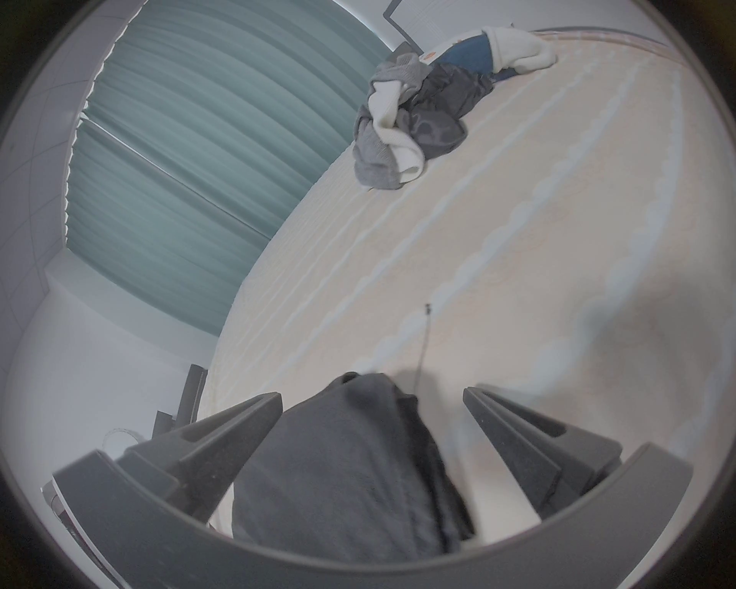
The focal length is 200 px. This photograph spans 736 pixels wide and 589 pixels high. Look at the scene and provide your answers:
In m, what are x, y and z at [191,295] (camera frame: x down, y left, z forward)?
(-0.002, 1.913, 1.710)

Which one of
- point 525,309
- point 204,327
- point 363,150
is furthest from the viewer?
point 204,327

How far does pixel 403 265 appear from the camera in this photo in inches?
6.93

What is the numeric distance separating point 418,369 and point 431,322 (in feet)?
0.106

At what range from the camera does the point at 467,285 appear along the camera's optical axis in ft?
0.401

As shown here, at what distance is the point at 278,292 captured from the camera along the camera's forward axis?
0.440 m

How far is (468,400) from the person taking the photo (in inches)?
3.34

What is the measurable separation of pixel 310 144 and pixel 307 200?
2.207ft

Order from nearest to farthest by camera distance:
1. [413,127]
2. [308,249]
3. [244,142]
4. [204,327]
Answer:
[413,127]
[308,249]
[244,142]
[204,327]

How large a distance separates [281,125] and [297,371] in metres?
1.564

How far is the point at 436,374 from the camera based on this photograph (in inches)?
4.36

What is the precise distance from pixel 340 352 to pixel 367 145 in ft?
0.954

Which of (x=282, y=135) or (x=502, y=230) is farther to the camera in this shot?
(x=282, y=135)

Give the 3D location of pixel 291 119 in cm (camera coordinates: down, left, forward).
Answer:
(-118.4, 52.0, 101.9)

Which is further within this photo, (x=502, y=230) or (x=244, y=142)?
(x=244, y=142)

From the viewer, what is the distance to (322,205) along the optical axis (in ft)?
1.763

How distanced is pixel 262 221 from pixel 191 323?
170.2 centimetres

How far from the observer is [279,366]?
0.262 m

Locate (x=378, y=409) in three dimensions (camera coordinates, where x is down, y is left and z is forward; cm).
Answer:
(7.0, -0.7, 11.2)

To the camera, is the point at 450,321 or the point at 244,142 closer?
the point at 450,321

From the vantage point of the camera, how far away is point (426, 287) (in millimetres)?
146

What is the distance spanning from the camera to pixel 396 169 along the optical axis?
0.240m

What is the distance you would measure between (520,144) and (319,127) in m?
1.477
